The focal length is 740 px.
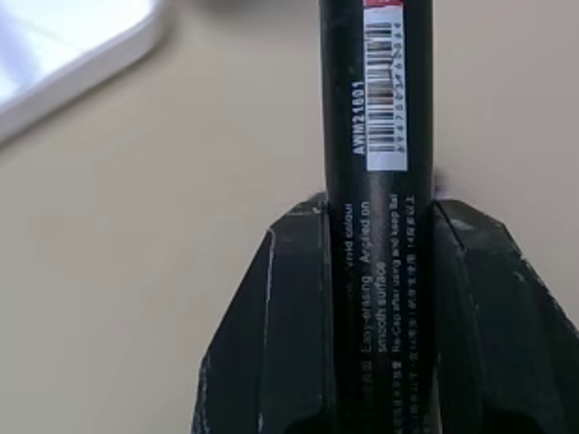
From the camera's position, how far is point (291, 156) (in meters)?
0.219

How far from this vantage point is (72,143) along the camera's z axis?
21.2 cm

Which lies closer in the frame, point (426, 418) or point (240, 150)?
point (426, 418)

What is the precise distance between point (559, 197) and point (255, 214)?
0.096 meters

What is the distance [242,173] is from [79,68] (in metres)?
0.055

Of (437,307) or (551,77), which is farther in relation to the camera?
(551,77)

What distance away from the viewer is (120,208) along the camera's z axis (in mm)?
209

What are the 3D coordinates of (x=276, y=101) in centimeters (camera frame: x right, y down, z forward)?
(-0.4, -3.5, 22.2)

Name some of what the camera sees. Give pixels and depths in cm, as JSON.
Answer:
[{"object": "red-and-black marker pen", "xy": [373, 111], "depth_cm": 11.7}]

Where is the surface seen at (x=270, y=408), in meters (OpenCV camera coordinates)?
(-0.002, 0.021, 0.081)

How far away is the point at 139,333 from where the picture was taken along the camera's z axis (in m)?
0.203

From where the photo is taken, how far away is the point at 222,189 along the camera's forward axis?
8.44 inches

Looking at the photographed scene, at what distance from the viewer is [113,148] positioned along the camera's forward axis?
0.213 m

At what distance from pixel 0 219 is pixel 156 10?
0.246ft

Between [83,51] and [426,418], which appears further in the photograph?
[83,51]

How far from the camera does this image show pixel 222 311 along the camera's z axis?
8.17 inches

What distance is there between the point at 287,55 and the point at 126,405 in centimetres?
11.1

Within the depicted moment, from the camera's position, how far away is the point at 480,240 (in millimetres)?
104
